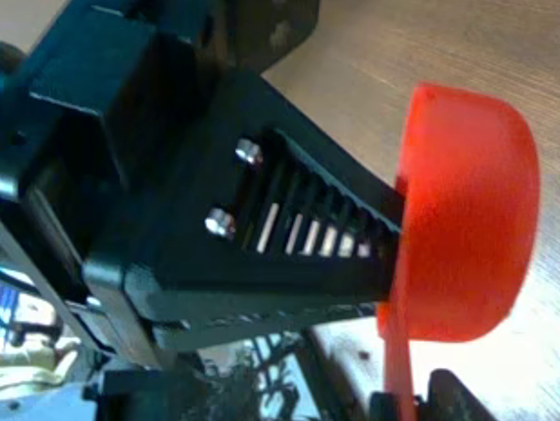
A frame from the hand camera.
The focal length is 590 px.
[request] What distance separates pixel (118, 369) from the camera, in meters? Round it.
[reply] 0.35
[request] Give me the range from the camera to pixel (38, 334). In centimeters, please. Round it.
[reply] 188
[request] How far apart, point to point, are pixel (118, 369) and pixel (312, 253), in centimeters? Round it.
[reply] 25
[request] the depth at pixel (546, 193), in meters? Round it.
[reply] 0.30
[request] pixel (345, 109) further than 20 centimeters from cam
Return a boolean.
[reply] true
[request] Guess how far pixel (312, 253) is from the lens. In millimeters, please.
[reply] 142
